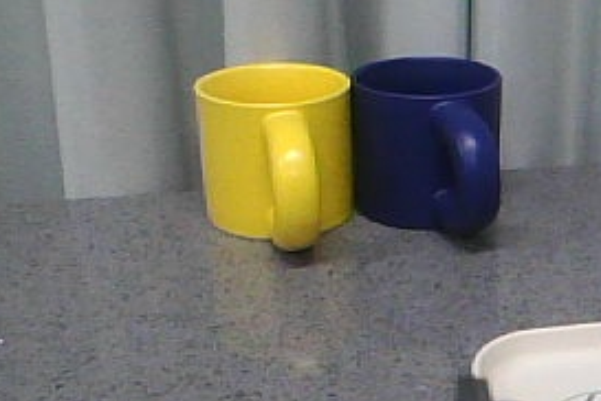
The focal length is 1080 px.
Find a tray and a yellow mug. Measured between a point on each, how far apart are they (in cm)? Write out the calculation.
Tray: at (571, 377), depth ≈ 47.4 cm
Yellow mug: at (274, 120), depth ≈ 57.9 cm
Difference in the image plane ≈ 19.3 cm
Depth difference = 57.9 − 47.4 = 10.5 cm
Straight-line distance = √(difference in the image plane² + depth difference²) = √(19.3² + 10.5²) = 22.0 cm
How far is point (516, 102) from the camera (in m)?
0.698
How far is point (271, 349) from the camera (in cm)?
50.1
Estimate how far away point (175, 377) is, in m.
0.479
